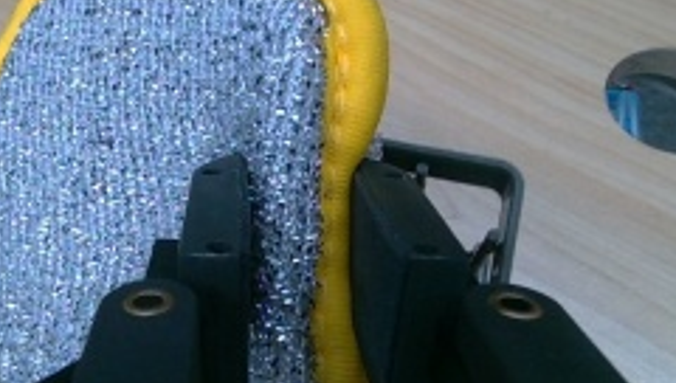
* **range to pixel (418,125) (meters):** 0.261
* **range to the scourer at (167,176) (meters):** 0.106
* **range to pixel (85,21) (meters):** 0.116
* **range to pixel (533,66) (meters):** 0.272
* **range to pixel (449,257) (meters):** 0.077
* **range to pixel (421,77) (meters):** 0.271
